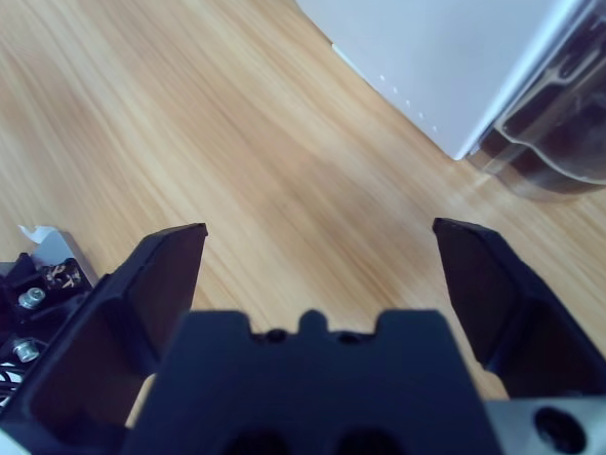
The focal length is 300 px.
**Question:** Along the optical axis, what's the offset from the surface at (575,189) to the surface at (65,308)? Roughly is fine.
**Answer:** ~9 cm.

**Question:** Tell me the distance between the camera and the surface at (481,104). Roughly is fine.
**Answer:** ~13 cm.

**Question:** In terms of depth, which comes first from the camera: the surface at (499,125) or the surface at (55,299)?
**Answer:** The surface at (499,125).

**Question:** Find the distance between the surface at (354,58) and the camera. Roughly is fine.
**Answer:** ~21 cm.

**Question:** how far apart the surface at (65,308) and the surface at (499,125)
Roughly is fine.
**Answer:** ~33 cm.

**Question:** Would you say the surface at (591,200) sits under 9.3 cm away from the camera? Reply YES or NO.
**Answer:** NO.

